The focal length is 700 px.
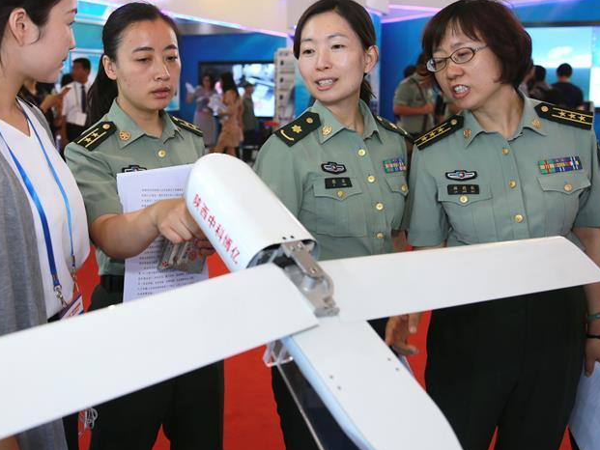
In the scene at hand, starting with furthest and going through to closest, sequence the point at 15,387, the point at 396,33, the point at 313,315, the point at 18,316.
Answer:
the point at 396,33 > the point at 18,316 > the point at 313,315 > the point at 15,387

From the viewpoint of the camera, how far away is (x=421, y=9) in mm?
7746

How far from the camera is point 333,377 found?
2.32 ft

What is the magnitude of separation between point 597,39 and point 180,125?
7126 millimetres

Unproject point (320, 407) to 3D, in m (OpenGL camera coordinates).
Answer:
(0.02, -0.19, -0.74)

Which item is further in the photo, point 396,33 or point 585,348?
point 396,33

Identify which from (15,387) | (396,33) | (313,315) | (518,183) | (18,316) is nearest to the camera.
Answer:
(15,387)

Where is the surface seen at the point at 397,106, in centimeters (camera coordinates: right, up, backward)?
(83, 102, -601)

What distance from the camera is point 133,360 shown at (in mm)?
629

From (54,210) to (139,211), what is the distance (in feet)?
0.62

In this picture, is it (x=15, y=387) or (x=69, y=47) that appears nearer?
(x=15, y=387)

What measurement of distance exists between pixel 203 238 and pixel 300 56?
0.50 metres

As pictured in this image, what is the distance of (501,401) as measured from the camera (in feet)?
4.71

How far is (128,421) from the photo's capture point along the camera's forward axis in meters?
1.45

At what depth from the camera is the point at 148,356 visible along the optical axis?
25.0 inches

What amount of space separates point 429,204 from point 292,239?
31.1 inches

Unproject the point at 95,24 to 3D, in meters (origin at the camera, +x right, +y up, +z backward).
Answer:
(-2.95, 2.89, -9.80)

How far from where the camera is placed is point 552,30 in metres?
7.78

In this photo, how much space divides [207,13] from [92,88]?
7182 millimetres

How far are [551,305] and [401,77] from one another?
7.44 meters

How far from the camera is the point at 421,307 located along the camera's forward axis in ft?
2.66

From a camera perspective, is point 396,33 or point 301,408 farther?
point 396,33

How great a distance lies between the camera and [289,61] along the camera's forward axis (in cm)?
702
